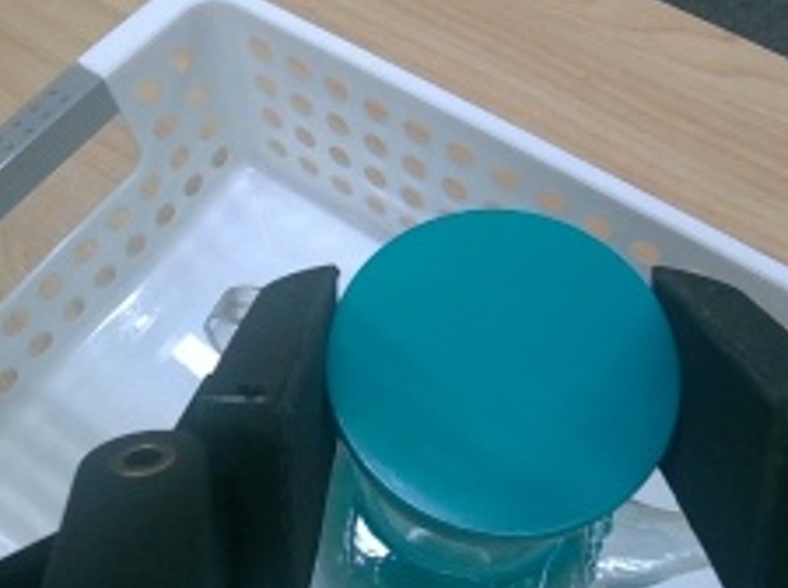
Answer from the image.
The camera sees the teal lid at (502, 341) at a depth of 8.4 cm.
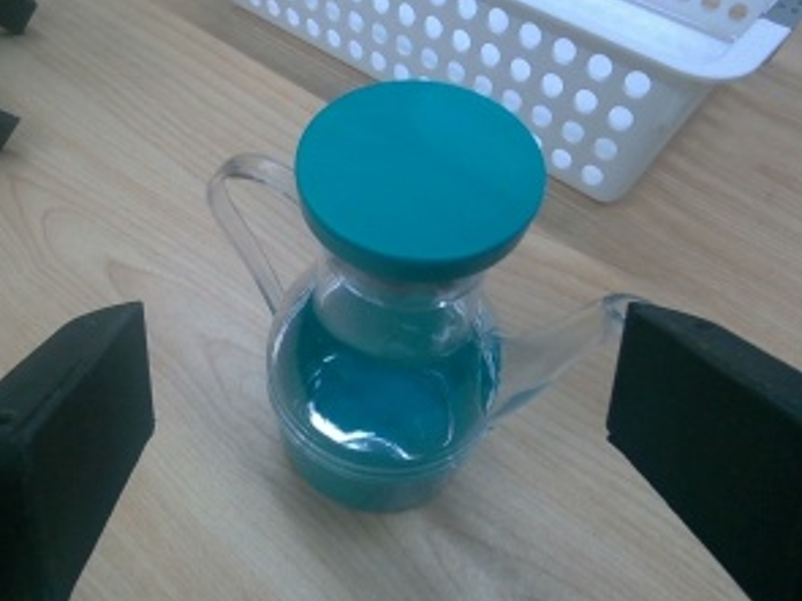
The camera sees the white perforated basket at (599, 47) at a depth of 20.0 cm.
